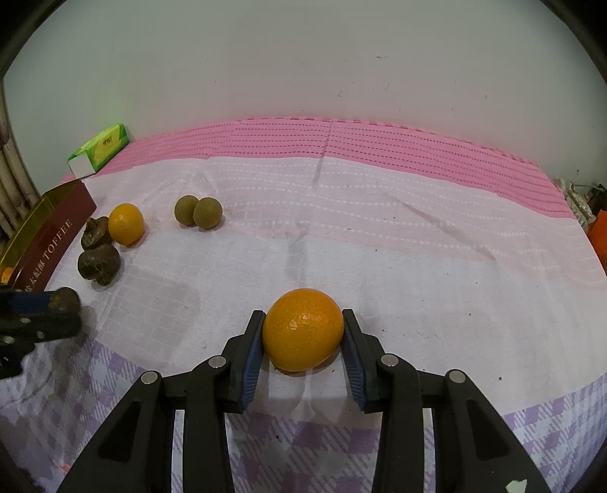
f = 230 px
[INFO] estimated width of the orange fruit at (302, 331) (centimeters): 3.9
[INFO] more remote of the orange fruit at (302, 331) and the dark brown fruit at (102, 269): dark brown fruit
